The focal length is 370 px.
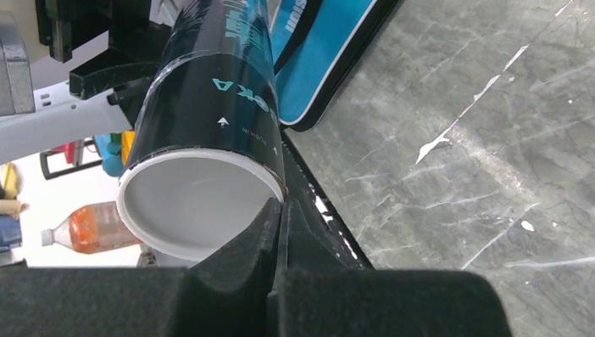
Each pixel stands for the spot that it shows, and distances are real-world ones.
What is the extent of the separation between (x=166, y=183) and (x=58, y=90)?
314mm

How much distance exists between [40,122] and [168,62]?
280mm

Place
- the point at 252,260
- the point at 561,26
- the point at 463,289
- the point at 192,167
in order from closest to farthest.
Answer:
the point at 463,289
the point at 252,260
the point at 192,167
the point at 561,26

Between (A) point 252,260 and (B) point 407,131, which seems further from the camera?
(B) point 407,131

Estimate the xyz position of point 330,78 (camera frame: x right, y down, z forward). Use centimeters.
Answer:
(3.1, -8.5, 34.4)

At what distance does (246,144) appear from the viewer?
13.7 cm

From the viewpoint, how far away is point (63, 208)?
91.11 inches

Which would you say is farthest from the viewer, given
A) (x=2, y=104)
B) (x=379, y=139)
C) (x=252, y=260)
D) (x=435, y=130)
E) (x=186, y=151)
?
(x=379, y=139)

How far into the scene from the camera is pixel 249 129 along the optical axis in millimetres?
144

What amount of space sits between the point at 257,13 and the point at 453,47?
14.6 cm

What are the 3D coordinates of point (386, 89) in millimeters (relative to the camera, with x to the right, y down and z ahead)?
(76, -68, 315)

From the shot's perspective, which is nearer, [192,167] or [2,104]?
[192,167]

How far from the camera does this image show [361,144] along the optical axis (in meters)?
0.34

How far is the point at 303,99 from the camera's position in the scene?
0.37m

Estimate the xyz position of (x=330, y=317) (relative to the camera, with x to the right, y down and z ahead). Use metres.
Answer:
(0.003, 0.012, 0.031)

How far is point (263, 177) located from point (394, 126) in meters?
0.20

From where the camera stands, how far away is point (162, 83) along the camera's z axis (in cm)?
16.0

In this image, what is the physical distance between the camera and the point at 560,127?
0.22 m

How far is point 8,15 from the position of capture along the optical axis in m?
0.18

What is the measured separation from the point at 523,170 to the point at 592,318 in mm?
95

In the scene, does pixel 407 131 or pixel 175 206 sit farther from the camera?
pixel 407 131

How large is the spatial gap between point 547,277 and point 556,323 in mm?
29

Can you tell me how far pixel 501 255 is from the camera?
25.6 cm
